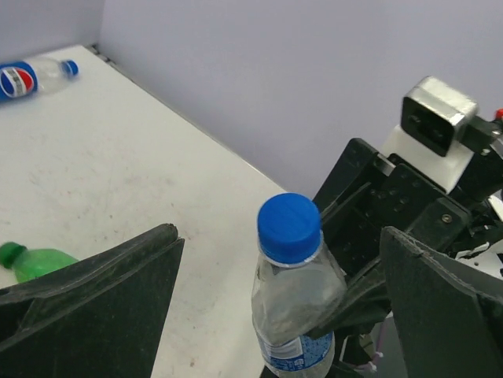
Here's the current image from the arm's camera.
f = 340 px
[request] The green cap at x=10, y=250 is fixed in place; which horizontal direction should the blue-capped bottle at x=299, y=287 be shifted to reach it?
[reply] left
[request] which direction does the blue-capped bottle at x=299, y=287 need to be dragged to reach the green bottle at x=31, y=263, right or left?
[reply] left
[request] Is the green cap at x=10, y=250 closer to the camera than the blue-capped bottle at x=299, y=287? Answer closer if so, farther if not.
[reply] farther
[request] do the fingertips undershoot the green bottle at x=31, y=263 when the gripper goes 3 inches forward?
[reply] yes
